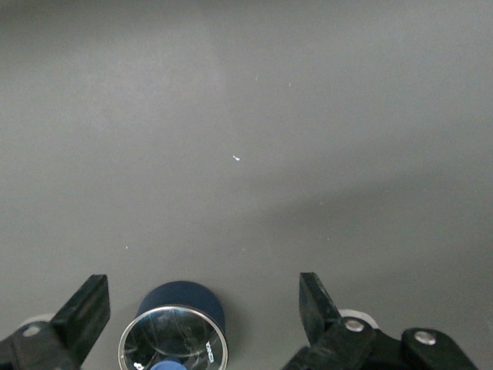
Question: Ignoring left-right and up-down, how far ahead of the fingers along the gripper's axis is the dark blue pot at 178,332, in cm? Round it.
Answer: 34cm

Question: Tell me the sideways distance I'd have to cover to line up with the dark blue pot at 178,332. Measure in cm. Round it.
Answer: Left: 7cm

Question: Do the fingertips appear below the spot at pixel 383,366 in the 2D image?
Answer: No

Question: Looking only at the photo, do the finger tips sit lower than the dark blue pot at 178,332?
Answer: No

